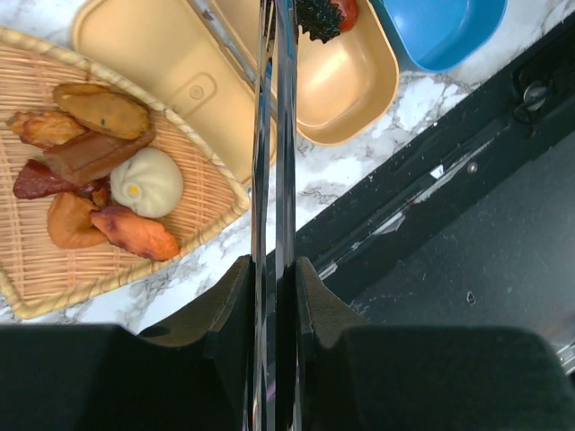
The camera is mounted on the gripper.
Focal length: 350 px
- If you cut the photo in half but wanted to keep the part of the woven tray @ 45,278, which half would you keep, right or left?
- left
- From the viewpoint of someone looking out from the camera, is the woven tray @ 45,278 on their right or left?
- left
